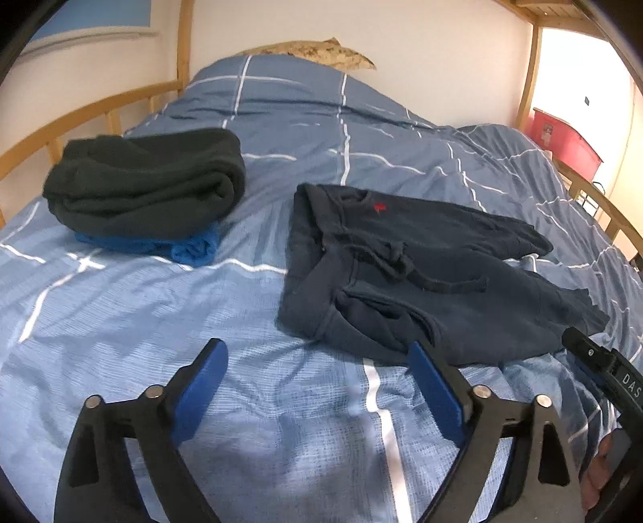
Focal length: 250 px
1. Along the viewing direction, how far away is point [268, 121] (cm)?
57.0 cm
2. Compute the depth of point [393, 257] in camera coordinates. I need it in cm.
22.6 cm
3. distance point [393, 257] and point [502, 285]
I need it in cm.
13.8 cm
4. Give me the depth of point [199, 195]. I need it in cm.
19.5 cm
